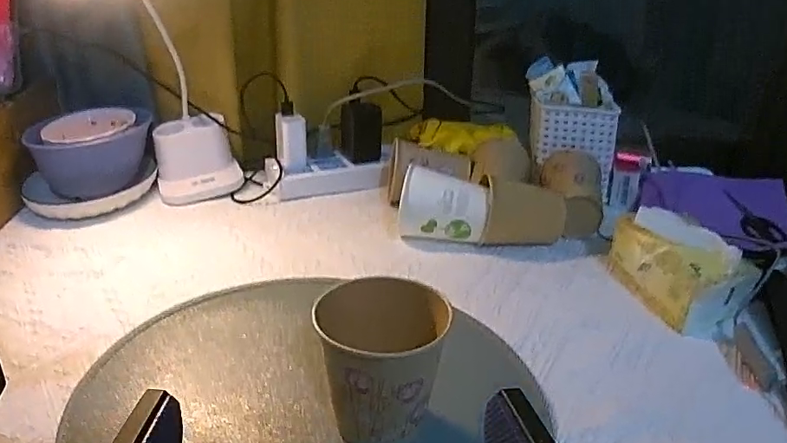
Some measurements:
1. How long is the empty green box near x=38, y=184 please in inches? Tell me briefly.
I don't see the empty green box anywhere in the frame.
